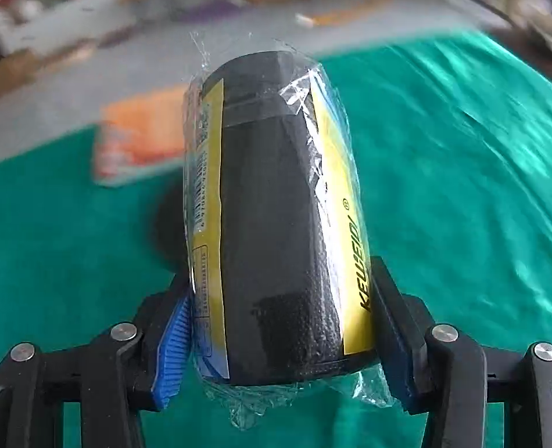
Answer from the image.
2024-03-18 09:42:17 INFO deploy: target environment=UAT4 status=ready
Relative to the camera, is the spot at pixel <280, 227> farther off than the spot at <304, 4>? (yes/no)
no
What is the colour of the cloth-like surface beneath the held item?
The surface is green.
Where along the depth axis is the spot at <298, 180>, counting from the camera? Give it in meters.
Somewhere near 0.10 m.
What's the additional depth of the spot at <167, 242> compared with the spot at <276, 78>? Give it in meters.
I'd say 0.22 m.
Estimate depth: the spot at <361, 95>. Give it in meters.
Looks like 0.41 m.
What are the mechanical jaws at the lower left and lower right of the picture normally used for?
Gripping and holding objects
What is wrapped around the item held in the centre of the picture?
Clear plastic wrapping
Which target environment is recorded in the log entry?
UAT4
